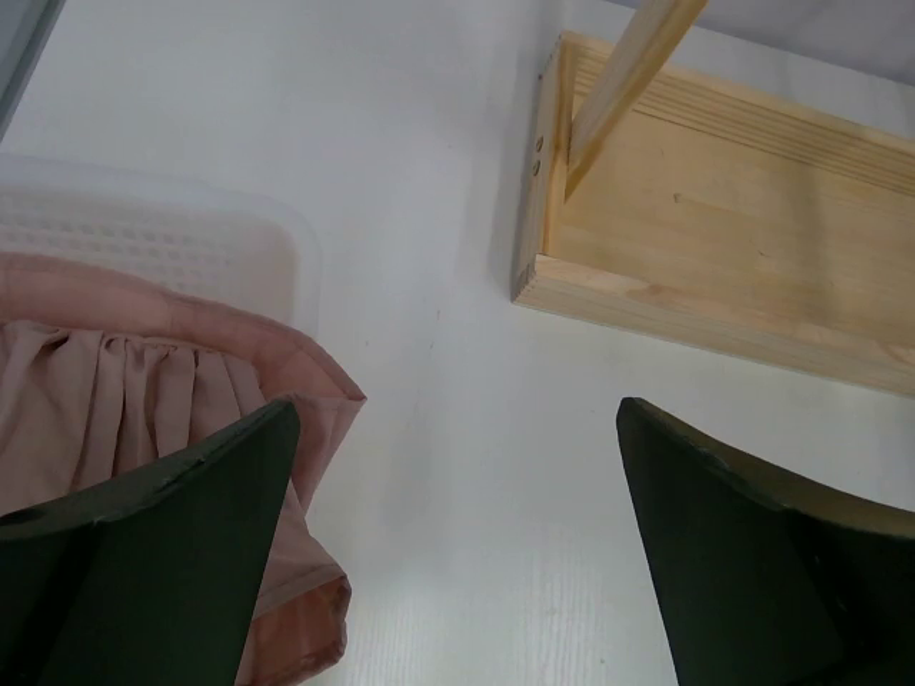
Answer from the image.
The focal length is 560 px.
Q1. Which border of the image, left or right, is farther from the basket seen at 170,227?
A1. right

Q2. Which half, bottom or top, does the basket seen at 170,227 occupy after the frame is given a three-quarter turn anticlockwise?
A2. top

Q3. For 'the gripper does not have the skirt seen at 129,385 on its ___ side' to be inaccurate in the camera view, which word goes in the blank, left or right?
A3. left

